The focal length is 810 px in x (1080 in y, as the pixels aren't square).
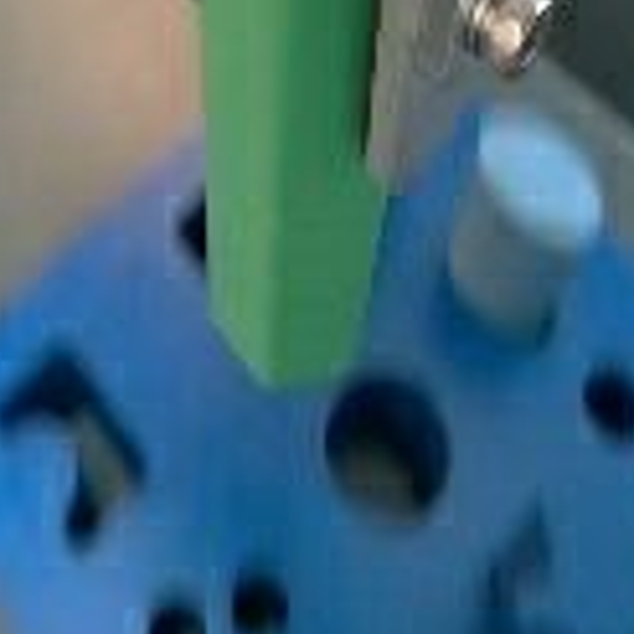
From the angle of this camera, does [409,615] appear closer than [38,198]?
Yes

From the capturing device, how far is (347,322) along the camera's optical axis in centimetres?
18.3

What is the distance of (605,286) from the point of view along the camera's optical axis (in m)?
0.310

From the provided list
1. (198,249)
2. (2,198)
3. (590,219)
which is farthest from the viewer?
(2,198)

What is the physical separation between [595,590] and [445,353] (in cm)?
9.1

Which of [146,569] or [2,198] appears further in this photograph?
[2,198]

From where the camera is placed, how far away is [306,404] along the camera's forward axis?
0.282m

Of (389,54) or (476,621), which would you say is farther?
(476,621)

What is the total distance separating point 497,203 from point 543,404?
0.063 meters

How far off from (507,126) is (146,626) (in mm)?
167

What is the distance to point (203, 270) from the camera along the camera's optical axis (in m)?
0.316

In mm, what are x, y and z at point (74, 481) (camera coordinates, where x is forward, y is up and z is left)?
(268, -41, 80)

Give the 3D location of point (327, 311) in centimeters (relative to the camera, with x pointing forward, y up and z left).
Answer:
(17.5, 0.1, -0.2)

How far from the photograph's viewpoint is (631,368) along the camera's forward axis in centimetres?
30.0

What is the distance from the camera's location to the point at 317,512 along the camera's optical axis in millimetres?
271

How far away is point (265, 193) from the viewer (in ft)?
0.478

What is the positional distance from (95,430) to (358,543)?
0.109m

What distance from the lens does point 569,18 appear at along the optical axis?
0.391 meters

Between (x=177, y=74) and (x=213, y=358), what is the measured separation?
14.6cm

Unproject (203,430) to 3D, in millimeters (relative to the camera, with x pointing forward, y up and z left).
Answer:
(277, -29, 39)

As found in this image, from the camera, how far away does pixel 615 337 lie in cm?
30.3

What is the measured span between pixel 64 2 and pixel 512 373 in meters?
0.262

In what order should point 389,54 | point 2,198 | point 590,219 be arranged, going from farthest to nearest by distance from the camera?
point 2,198 → point 590,219 → point 389,54
